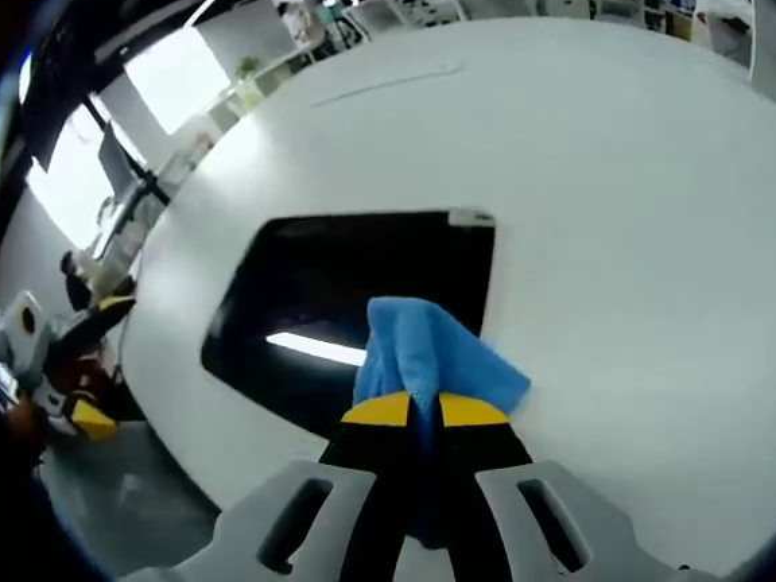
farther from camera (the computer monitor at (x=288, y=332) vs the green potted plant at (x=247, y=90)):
the green potted plant
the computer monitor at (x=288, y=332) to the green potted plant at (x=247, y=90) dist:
4106 millimetres
